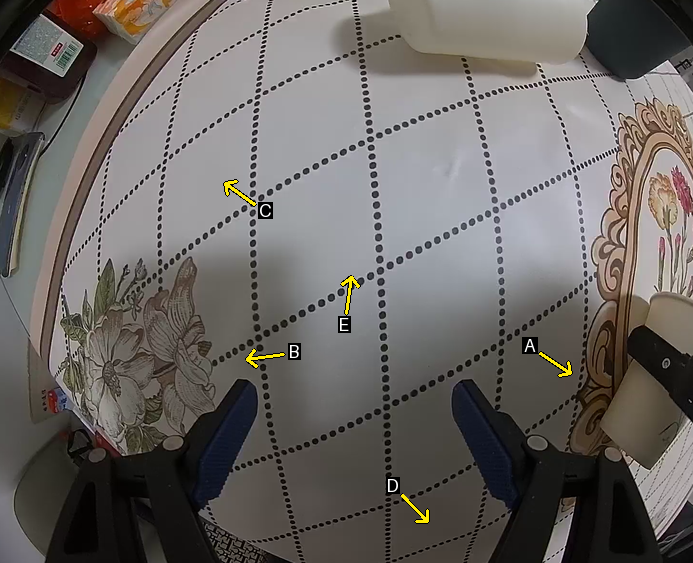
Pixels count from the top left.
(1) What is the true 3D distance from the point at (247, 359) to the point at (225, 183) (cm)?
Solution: I get 17.3cm.
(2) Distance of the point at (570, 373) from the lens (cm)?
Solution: Its depth is about 24.1cm.
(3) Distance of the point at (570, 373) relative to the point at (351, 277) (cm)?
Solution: ~26.1cm
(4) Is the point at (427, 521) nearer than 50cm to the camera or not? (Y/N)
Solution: Y.
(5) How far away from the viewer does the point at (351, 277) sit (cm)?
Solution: Maybe 25.4cm.
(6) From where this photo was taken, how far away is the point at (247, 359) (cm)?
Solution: Around 25.9cm.
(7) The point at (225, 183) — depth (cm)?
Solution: Somewhere near 26.2cm.
